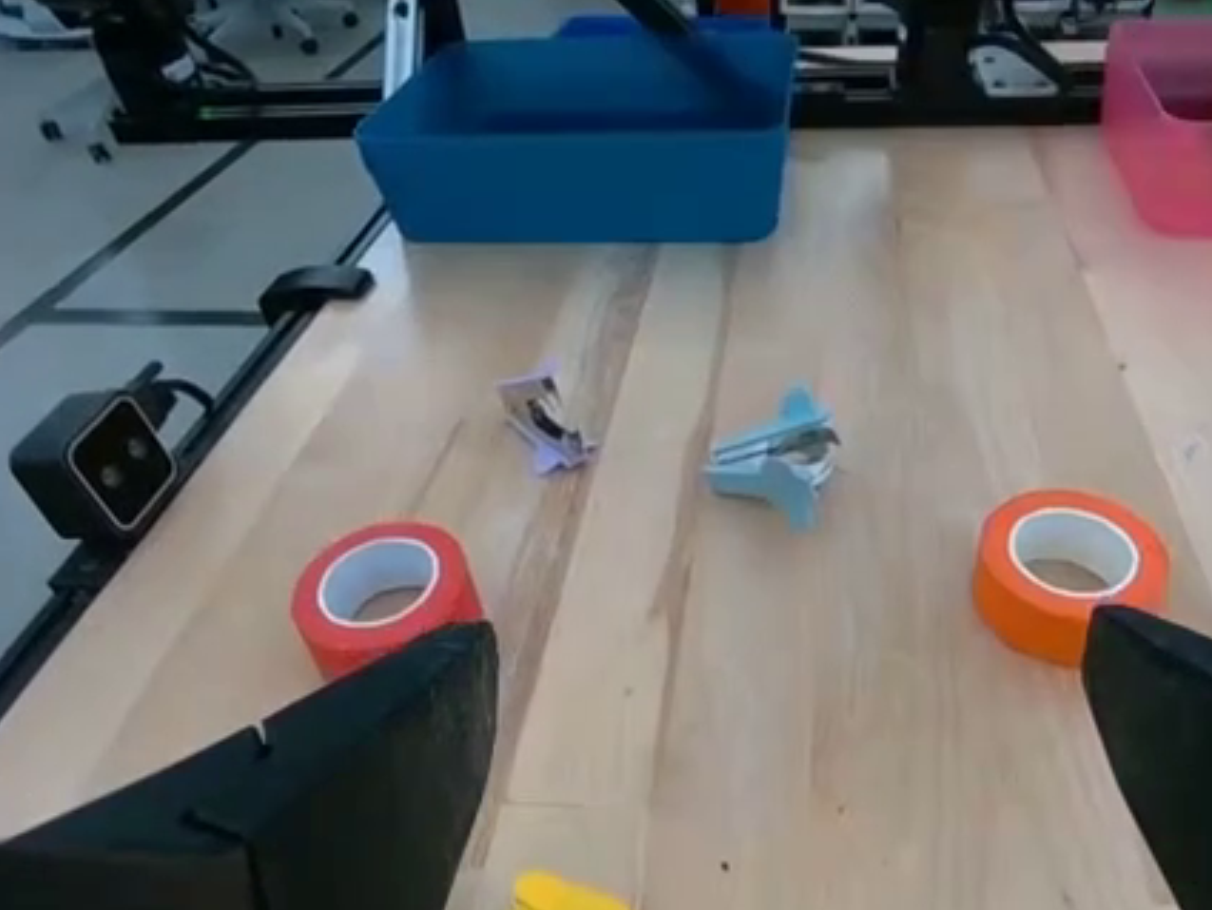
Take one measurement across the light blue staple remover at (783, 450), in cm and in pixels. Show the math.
Actual span ≈ 4.0 cm
Edge pixels: (744, 432), (832, 472)
Span in the image = √((832 − 744)² + (472 − 432)²) = 97 px
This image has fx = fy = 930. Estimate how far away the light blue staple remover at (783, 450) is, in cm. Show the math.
Distance = focal length × actual span ÷ span in the image = 930 × 4.0 ÷ 97 = 38.4 cm
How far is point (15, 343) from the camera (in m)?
2.14
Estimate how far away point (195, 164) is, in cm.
293.5
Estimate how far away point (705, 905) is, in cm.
25.5
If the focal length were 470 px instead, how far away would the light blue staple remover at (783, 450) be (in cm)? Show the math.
Distance = focal length × actual span ÷ span in the image = 470 × 4.0 ÷ 97 = 19.4 cm
